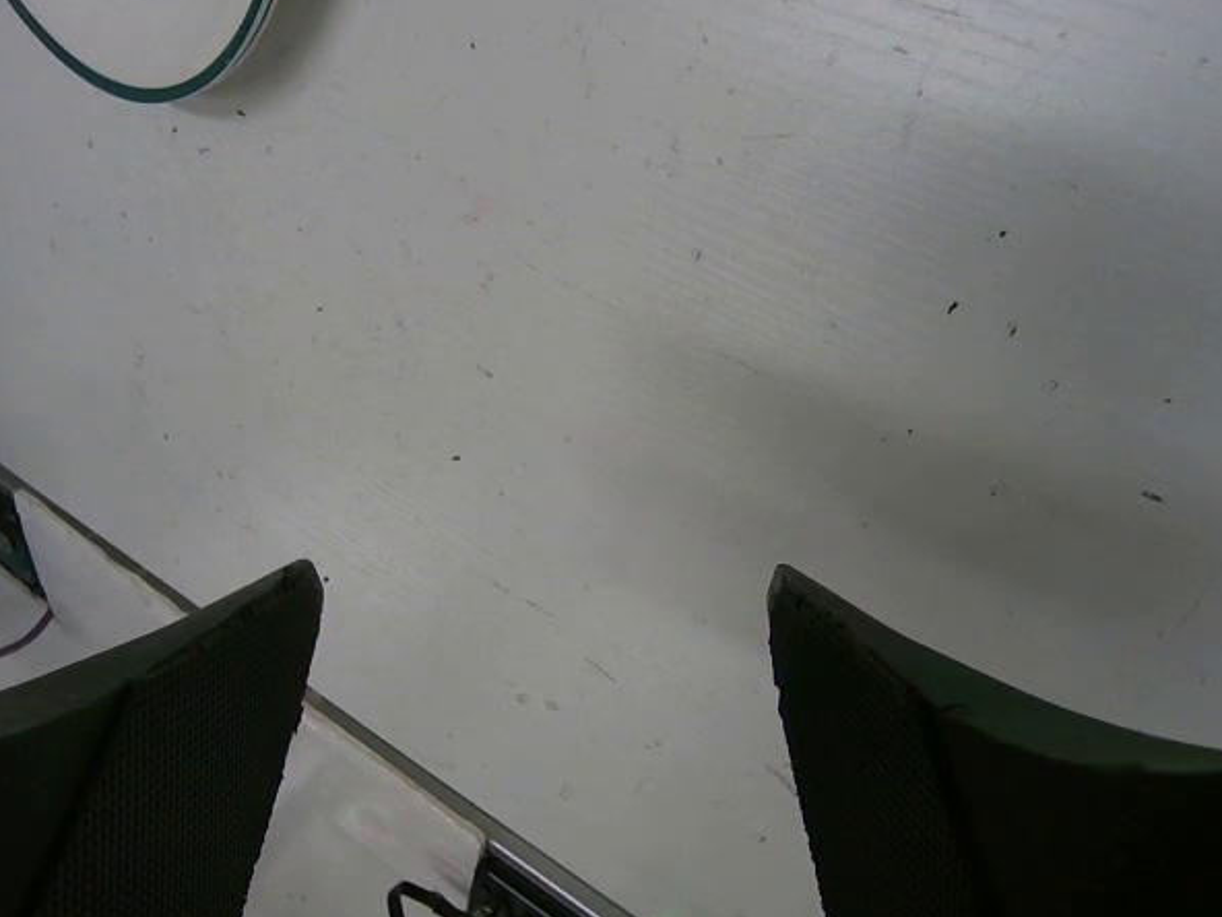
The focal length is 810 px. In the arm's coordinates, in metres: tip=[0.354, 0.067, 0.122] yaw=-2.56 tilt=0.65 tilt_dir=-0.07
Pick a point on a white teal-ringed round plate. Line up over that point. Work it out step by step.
White teal-ringed round plate: pixel (151, 44)
Going straight down, the gripper lands at: (756, 389)
Error right in the image ≈ -0.223 m
Error up in the image ≈ 0.087 m
Image right, in the arm's axes = (cos(yaw), sin(yaw)) = (cos(-2.56), sin(-2.56)) = (-0.836, -0.549)
Image up, in the arm's axes = (-sin(yaw), cos(yaw)) = (0.549, -0.836)
Move = error right × image right + error up × image up = -0.223 × (-0.836, -0.549) + 0.087 × (0.549, -0.836) = (0.234, 0.050) m
Target = tip + move = (0.354, 0.067) + (0.234, 0.050) = (0.588, 0.117) m
Distance to move = √(0.234² + 0.050²) = 0.239 m
Already lined up (within 0.02 m)? 0.239 ≥ 0.02, so no
